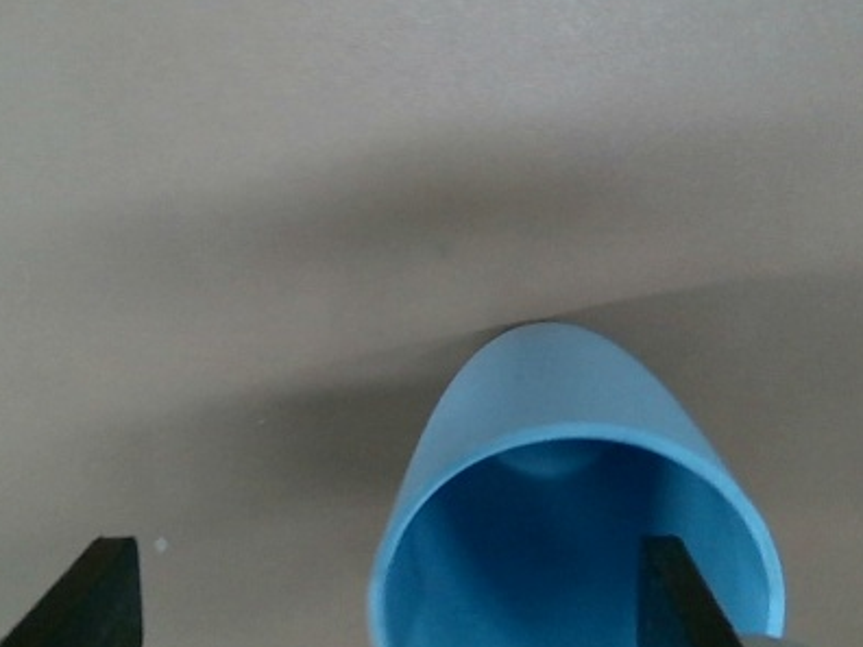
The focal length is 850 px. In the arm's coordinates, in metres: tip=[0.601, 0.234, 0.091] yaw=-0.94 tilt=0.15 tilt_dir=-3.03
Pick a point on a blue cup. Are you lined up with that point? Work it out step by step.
Blue cup: at (556, 456)
Going straight down, the gripper lands at: (391, 555)
Offset right in the image ≈ 0.037 m
Offset up in the image ≈ -0.029 m, after correcting for the viewing angle (in raw pixels, the point is above the landing spot)
Image right, in the arm's axes = (cos(yaw), sin(yaw)) = (cos(-0.94), sin(-0.94)) = (0.590, -0.808)
Image up, in the arm's axes = (-sin(yaw), cos(yaw)) = (0.808, 0.590)
Move = offset right · image right + offset up · image up = 0.037 · (0.590, -0.808) + (-0.029) · (0.808, 0.590) = (-0.002, -0.047) m
New position = tip + move = (0.601, 0.234) + (-0.002, -0.047) = (0.599, 0.187) m
Length of the move = √((-0.002)² + (-0.047)²) = 0.047 m
Lined up (within 0.02 m)? 0.047 ≥ 0.02, so no
